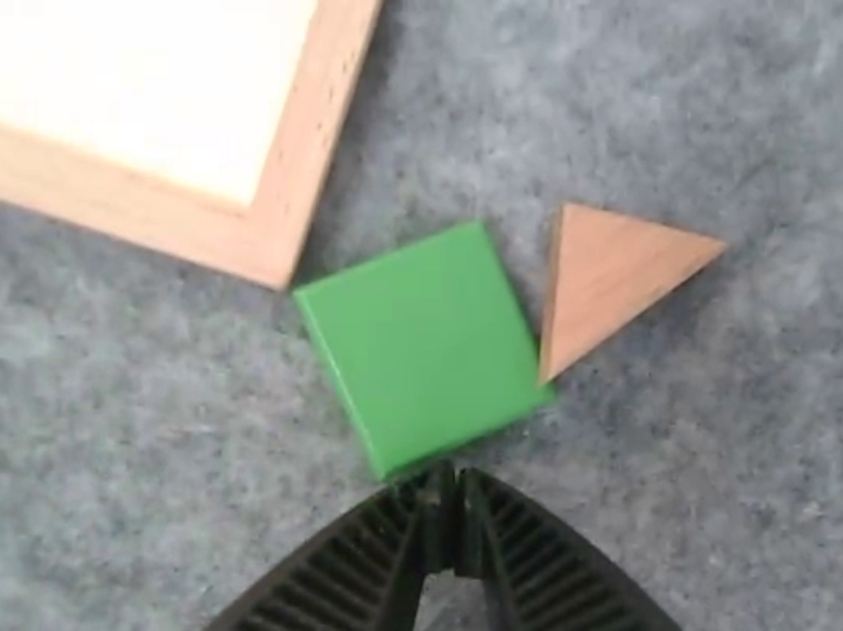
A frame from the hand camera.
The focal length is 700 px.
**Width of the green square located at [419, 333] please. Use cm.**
3.4 cm

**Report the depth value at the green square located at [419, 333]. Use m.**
0.120 m

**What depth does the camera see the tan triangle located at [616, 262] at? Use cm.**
12.8 cm

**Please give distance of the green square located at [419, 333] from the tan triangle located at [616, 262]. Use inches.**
1.5 in

